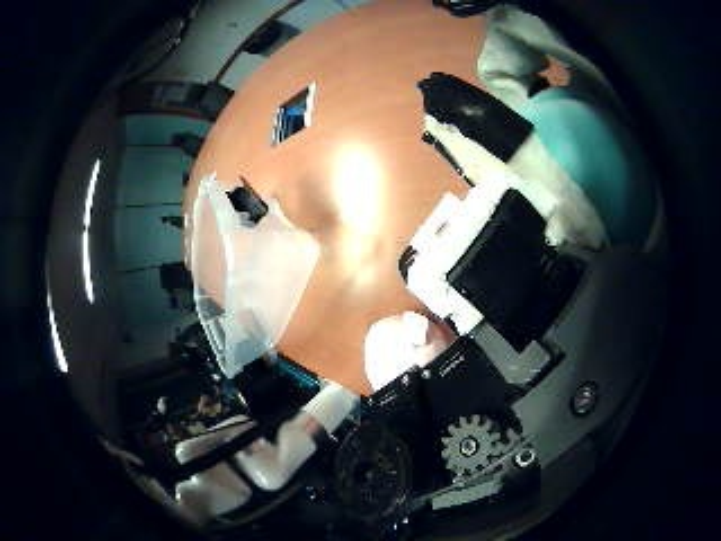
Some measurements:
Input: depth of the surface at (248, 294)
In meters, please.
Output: 0.219 m
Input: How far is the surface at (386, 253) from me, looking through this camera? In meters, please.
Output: 0.258 m
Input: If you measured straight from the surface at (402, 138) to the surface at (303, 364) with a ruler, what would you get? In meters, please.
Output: 0.554 m
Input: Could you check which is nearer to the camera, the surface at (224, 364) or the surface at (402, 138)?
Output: the surface at (402, 138)
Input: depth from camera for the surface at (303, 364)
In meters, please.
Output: 0.418 m
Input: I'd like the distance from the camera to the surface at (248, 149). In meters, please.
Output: 0.466 m
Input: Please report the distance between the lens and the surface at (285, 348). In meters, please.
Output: 0.453 m
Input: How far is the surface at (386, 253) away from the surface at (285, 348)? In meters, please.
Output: 0.421 m
